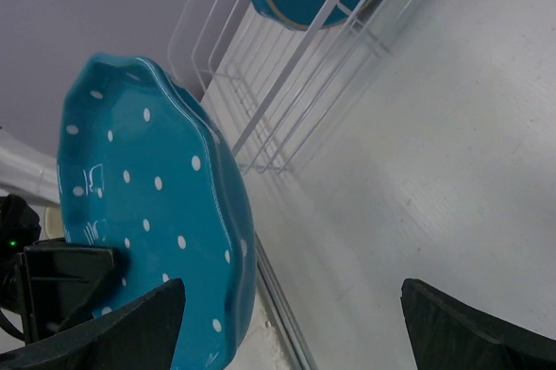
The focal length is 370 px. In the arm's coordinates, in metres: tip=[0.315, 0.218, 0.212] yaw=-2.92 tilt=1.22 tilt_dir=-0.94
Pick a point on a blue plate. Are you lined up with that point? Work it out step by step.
Blue plate: at (152, 189)
Going straight down, the gripper lands at: (497, 294)
Offset right in the picture ≈ -0.104 m
Offset up in the picture ≈ 0.061 m
Picture right, in the arm's axes = (cos(yaw), sin(yaw)) = (cos(-2.92), sin(-2.92)) = (-0.976, -0.220)
Picture up, in the arm's axes = (-sin(yaw), cos(yaw)) = (0.220, -0.976)
Move = offset right × picture right + offset up × picture up = -0.104 × (-0.976, -0.220) + 0.061 × (0.220, -0.976) = (0.115, -0.037) m
Goal = tip + move = (0.315, 0.218) + (0.115, -0.037) = (0.430, 0.181) m
Distance to move = √(0.115² + (-0.037)²) = 0.121 m
Lined up (within 0.02 m)? 0.121 ≥ 0.02, so no
